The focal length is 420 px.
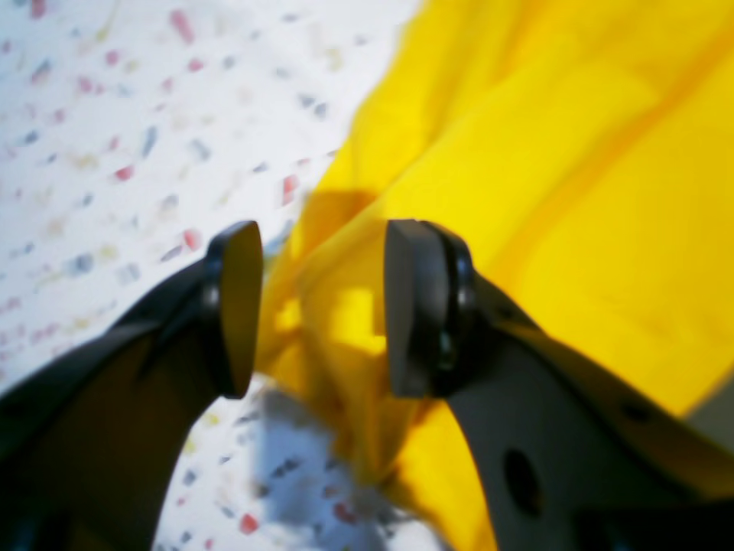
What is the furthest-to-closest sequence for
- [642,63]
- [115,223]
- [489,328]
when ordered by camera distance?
1. [115,223]
2. [642,63]
3. [489,328]

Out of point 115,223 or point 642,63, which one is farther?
point 115,223

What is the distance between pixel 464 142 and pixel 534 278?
6.7 centimetres

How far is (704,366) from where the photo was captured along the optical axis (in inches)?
6.93

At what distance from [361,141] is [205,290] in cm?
13.0

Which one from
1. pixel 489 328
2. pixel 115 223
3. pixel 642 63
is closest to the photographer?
pixel 489 328

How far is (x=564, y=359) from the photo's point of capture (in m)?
0.071

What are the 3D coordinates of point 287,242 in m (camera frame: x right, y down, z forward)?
(-0.041, -0.017, 0.211)

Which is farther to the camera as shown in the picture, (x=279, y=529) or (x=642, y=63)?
(x=279, y=529)

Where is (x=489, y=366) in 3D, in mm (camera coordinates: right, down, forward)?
(24, 18, 85)

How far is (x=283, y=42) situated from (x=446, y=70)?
82 mm

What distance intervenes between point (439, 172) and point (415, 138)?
33 millimetres

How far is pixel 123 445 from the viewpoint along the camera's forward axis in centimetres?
6.6

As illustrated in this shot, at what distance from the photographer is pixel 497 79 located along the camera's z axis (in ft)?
0.581

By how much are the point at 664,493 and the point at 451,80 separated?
0.173 m

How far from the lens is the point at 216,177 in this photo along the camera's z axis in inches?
8.68

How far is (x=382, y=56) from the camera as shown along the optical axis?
192mm

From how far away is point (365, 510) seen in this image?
227mm

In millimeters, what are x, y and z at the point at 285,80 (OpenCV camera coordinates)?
(-41, -97, 205)

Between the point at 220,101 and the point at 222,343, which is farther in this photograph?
the point at 220,101

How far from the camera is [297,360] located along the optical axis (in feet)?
0.702

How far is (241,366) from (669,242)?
172mm

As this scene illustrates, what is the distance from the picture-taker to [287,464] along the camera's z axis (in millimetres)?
234
